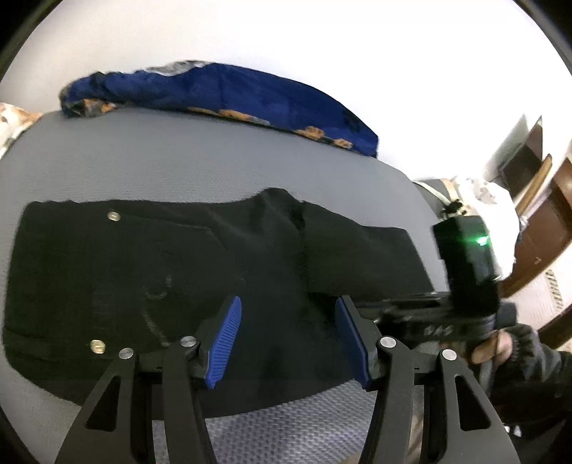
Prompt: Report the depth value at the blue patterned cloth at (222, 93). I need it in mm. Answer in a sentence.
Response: Seen from the camera, the blue patterned cloth at (222, 93) lies at a depth of 337 millimeters.

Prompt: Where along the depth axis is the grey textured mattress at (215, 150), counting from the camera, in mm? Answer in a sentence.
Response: The photo places the grey textured mattress at (215, 150) at a depth of 321 millimeters.

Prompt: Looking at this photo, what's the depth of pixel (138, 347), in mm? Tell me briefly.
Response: The camera's distance to pixel (138, 347) comes out to 126 millimeters.

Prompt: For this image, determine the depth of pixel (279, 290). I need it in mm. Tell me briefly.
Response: The z-distance from the camera to pixel (279, 290) is 215 millimeters.

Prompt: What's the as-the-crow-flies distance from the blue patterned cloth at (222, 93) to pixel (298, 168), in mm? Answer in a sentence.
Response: The distance of the blue patterned cloth at (222, 93) from pixel (298, 168) is about 212 millimeters.

